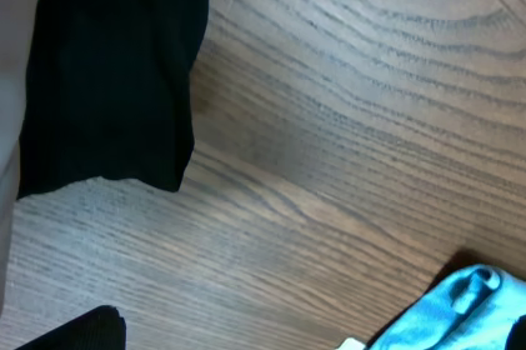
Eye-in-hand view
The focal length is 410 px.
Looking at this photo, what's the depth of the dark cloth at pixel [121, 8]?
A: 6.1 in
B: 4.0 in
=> B
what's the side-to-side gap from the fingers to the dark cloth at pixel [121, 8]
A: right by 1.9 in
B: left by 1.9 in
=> B
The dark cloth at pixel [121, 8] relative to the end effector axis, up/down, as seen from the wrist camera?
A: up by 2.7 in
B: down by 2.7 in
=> A
